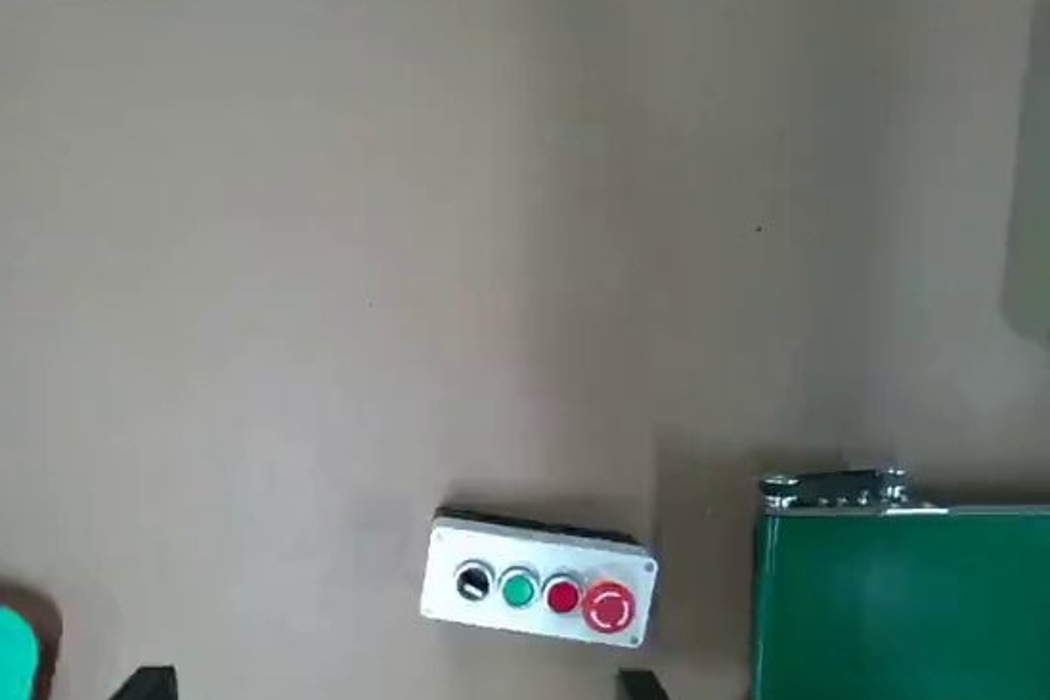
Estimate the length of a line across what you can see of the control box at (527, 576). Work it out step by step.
Physical size ≈ 16.8 cm
Endpoints: (428, 563), (651, 594)
Apparent size = √((651 − 428)² + (594 − 563)²) = 225 px
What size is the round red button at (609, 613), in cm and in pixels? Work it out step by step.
Physical size ≈ 3.6 cm
Endpoints: (609, 582), (609, 632)
Apparent size = 632 − 582 = 50 px
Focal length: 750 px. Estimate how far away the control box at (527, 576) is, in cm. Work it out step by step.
Distance from the camera = focal length × physical size / apparent size = 750 × 16.8 / 225 = 56.0 cm
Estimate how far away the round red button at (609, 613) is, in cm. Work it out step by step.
Distance from the camera = focal length × physical size / apparent size = 750 × 3.6 / 50 = 54.0 cm
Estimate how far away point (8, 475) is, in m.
0.615
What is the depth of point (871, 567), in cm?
55.1
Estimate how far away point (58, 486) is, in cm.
61.6
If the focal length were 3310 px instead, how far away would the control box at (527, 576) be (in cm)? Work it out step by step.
Distance from the camera = focal length × physical size / apparent size = 3310 × 16.8 / 225 = 247.1 cm
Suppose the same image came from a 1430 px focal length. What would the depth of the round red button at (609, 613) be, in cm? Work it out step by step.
Distance from the camera = focal length × physical size / apparent size = 1430 × 3.6 / 50 = 103.0 cm
